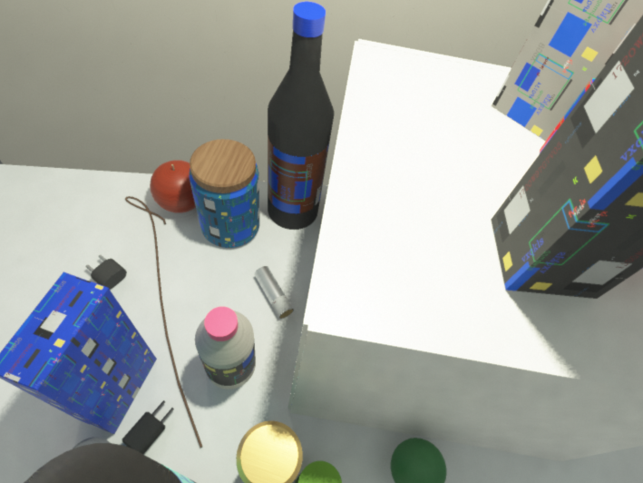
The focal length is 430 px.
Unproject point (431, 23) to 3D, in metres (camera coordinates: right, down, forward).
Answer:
(0.197, -0.390, 0.764)

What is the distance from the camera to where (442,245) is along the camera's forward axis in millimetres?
322

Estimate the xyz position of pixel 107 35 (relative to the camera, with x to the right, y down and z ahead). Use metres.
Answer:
(-0.390, -0.375, 0.780)

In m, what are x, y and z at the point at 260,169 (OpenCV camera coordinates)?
(-0.153, -0.182, 1.080)

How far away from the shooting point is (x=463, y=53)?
813 millimetres

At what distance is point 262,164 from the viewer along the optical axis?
1.07m

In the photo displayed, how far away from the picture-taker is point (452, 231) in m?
0.33

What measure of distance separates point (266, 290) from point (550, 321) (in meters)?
0.34

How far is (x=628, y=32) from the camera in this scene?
1.012 ft

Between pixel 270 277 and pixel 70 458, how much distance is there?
0.34 metres

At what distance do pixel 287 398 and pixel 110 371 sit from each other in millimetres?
193

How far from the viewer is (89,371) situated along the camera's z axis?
1.189ft

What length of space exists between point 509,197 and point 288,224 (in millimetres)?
351

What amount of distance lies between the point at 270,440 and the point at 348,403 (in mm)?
95

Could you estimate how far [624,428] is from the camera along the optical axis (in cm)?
34.8

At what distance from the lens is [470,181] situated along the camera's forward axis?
361mm

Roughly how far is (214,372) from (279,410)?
3.75 inches

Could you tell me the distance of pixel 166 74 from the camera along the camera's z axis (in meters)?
0.85
